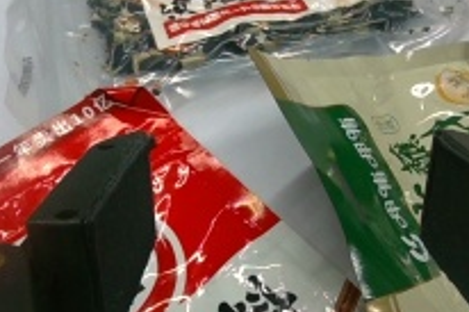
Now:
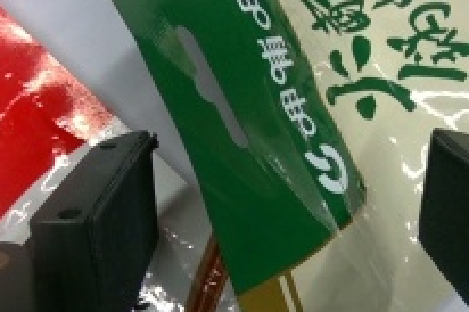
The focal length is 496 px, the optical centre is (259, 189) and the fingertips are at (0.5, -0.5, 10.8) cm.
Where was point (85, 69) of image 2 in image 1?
[261, 194]
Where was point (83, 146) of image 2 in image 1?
[263, 235]
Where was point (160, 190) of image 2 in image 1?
[307, 262]
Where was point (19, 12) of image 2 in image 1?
[224, 163]
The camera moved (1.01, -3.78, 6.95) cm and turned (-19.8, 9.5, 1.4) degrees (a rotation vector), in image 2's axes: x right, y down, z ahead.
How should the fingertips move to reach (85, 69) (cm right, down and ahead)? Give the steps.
Match in image 1: (261, 194)
Lens distortion: small
Corrected for the turn = (261, 194) rotated by (19.8, -9.5, -1.4) degrees = (173, 15)
Shift in x = 173 − 85 = 88 px
Pixels from centre = 173 − 259 = -86 px
Depth = (focal length × move right − pixels from centre × move ahead) / shift = (496 × 1.01 − (-86) × 6.95) / 88 = (500.96 − (-597.7)) / 88 = 1098.66 / 88 = 12.5 cm
Right of the camera = (x − centre x) × depth / focal length = (85 − 259) × 12.5 / 496 = -4.4 cm
Down from the camera = (y − centre y) × depth / focal length = (69 − 189) × 12.5 / 496 = -3.0 cm
From the fingertips = (right, down, depth) − fingertips = (-4.4, -3.0, 12.5) − (0.5, -0.5, 10.8) = (-4.9, -2.5, 1.7) cm
Between the fingers? no
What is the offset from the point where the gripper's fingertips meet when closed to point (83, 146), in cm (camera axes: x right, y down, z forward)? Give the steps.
Match in image 1: (263, 235)
Lens distortion: small
Corrected for the turn = (263, 235) rotated by (19.8, -9.5, -1.4) degrees = (177, 61)
Shift in x = 177 − 83 = 94 px
Pixels from centre = 177 − 259 = -82 px
Depth = (focal length × move right − pixels from centre × move ahead) / shift = (496 × 1.01 − (-82) × 6.95) / 94 = (500.96 − (-569.9)) / 94 = 1070.86 / 94 = 11.4 cm
Right of the camera = (x − centre x) × depth / focal length = (83 − 259) × 11.4 / 496 = -4.0 cm
Down from the camera = (y − centre y) × depth / focal length = (146 − 189) × 11.4 / 496 = -1.0 cm
From the fingertips = (right, down, depth) − fingertips = (-4.0, -1.0, 11.4) − (0.5, -0.5, 10.8) = (-4.5, -0.5, 0.6) cm
Between the fingers? maybe
